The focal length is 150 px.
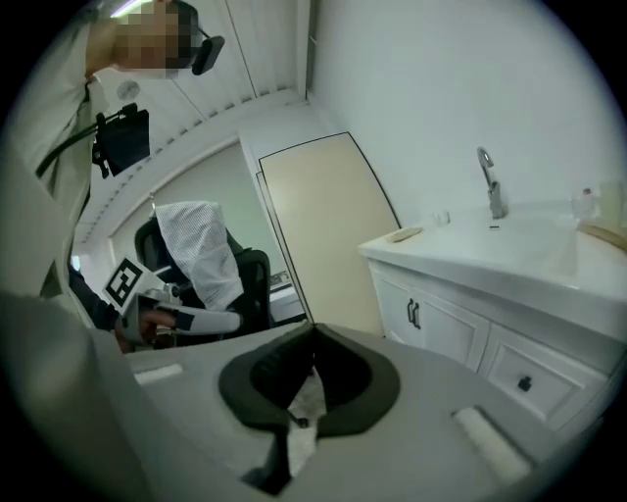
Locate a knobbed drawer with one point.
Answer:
[528, 381]

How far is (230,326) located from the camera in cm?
15.1

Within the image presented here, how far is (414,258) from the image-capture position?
357 millimetres

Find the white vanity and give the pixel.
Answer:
[508, 264]

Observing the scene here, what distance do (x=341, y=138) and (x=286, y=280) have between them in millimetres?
1770

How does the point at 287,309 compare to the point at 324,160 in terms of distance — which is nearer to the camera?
the point at 324,160

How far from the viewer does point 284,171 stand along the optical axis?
3.849ft

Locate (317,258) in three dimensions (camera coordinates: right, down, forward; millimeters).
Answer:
(24, 65, 1078)

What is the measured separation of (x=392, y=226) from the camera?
3.595ft

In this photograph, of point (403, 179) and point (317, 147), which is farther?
point (317, 147)

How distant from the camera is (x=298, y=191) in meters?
1.145

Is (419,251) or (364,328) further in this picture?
(364,328)

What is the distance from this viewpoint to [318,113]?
1513 millimetres

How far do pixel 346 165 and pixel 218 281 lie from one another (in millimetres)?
1283

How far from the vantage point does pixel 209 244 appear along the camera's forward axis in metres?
0.317

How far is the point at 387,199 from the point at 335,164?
21.08 inches

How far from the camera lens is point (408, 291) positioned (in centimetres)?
49.6

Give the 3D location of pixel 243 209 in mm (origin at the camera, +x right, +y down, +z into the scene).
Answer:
(-885, -500, 1703)

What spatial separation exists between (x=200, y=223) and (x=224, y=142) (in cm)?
217.0
